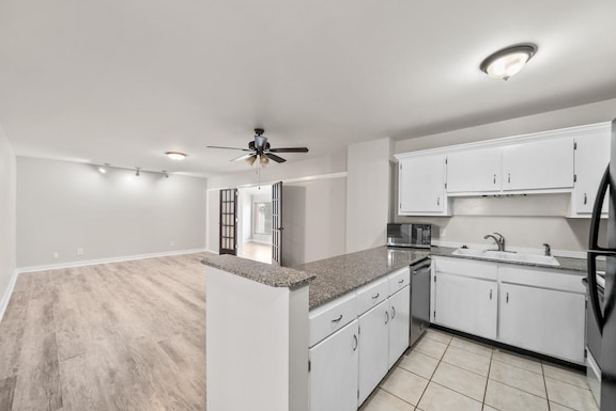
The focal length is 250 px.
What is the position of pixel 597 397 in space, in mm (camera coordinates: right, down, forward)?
(2049, 1364, 1630)

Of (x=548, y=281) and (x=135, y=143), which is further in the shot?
(x=135, y=143)

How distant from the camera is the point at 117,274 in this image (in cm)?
509

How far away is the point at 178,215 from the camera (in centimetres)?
742

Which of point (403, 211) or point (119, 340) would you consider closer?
point (119, 340)

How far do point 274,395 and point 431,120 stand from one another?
10.1 ft

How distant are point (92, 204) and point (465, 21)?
7698 millimetres

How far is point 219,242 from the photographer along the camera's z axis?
731 centimetres

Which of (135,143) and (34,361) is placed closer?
(34,361)

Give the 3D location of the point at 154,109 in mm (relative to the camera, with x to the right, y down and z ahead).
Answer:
(-1667, -1041, 2774)

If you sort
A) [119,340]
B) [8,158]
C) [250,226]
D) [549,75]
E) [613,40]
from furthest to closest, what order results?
[250,226]
[8,158]
[119,340]
[549,75]
[613,40]

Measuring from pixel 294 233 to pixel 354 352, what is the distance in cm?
390

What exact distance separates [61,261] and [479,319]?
7951 mm

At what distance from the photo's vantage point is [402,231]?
316 centimetres

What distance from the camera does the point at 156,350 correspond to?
7.77 ft

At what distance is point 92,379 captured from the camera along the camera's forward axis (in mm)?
1971

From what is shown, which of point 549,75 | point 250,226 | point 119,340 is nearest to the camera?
point 549,75

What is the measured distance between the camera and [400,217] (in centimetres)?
365

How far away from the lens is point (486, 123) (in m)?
2.98

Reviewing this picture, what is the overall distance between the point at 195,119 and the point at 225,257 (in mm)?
2194

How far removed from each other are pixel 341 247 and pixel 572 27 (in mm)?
3599

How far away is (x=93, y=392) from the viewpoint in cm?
183

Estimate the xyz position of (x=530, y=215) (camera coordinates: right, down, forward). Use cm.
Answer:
(246, 11, 263)
